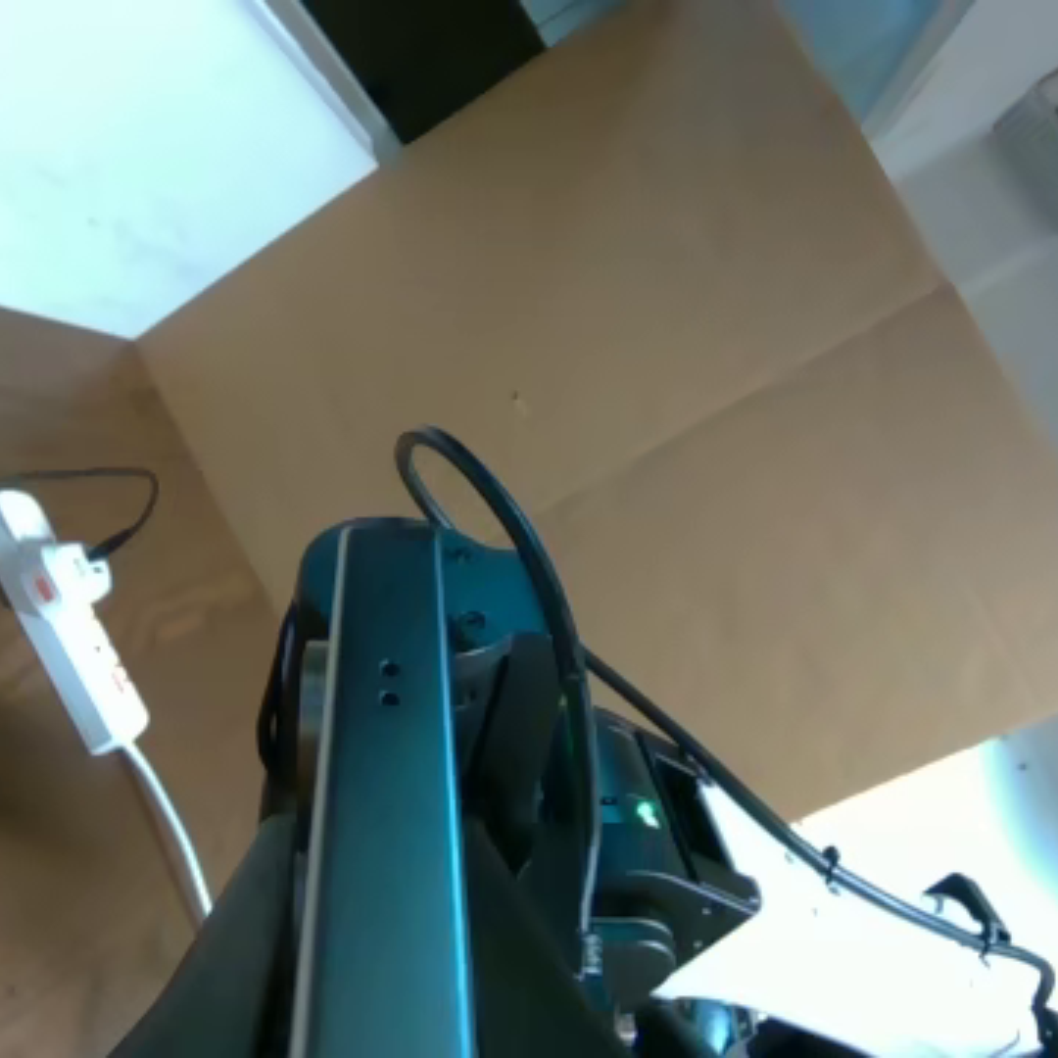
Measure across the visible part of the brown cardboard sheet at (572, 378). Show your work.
Physical size ≈ 78.4 cm
Endpoints: (425, 138), (833, 802)
Apparent size = sqrt((833 - 425)^2 + (802 - 138)^2) = 779 px
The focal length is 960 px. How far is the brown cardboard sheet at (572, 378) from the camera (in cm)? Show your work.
Distance from the camera = focal length * physical size / apparent size = 960 * 78.4 / 779 = 96.6 cm
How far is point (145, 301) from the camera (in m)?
1.03
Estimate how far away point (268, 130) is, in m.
0.83
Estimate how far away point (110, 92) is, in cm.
67.8
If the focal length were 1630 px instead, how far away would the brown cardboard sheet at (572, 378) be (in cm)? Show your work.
Distance from the camera = focal length * physical size / apparent size = 1630 * 78.4 / 779 = 164.0 cm
